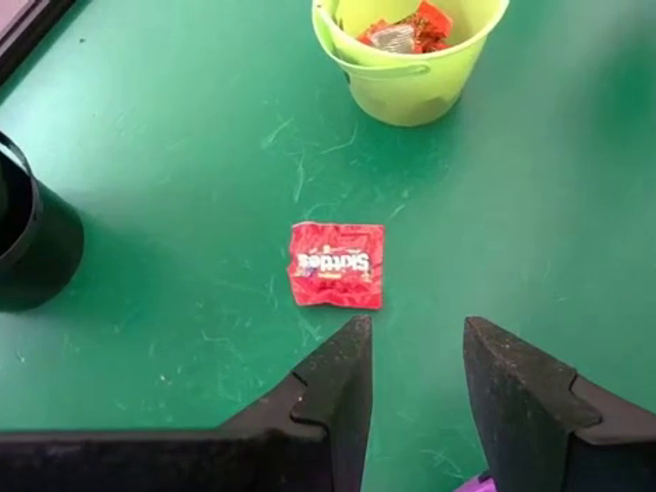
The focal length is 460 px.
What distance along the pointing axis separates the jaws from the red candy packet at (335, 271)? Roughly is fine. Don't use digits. Twenty-five centimetres.
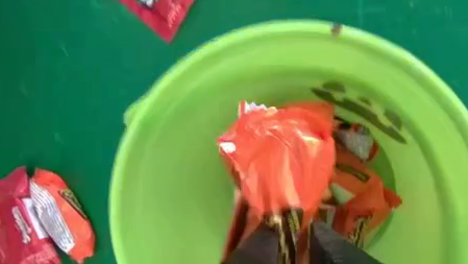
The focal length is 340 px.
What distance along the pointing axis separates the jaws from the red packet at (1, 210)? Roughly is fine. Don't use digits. Seventeen centimetres.
